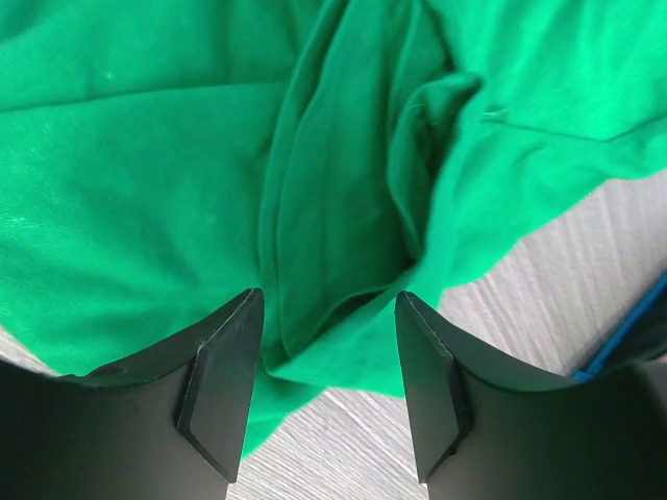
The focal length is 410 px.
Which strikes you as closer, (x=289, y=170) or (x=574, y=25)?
(x=289, y=170)

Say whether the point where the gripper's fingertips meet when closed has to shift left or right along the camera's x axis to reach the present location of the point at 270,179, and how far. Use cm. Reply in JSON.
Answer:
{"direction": "left", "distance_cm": 2.1}

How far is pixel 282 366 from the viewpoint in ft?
0.517

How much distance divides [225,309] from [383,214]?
0.077m

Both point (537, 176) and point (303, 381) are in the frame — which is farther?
point (537, 176)

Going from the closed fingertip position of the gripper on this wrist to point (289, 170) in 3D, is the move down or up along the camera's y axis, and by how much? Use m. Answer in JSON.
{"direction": "up", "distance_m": 0.047}

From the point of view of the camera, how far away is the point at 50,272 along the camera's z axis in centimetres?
12.9

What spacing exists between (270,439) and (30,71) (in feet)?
0.650

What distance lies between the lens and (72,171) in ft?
0.390

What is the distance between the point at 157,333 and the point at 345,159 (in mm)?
99

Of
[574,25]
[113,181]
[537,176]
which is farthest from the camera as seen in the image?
[537,176]

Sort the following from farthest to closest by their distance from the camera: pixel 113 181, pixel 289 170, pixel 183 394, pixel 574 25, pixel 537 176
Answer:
pixel 537 176, pixel 574 25, pixel 289 170, pixel 113 181, pixel 183 394

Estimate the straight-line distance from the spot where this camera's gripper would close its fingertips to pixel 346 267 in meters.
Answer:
0.022

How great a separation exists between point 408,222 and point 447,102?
1.80 inches

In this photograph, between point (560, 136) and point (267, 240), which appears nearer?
point (267, 240)

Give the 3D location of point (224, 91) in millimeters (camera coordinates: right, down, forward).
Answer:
(-36, -52, 134)

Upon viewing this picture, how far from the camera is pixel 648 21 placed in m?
0.206

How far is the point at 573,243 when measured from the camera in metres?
0.270

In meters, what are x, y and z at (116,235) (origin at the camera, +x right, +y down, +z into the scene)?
(-0.073, -0.005, 0.134)

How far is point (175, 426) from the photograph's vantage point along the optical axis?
68 millimetres

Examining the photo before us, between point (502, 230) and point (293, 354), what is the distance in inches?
5.02

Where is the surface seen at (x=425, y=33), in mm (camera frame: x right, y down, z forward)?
(36, -85, 160)

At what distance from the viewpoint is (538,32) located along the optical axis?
0.583ft

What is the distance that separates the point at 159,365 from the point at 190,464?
1.9cm

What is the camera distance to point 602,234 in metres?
0.280

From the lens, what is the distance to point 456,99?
14.7 centimetres

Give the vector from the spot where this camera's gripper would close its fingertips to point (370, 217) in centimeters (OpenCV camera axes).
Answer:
(1.7, -3.1, 1.7)
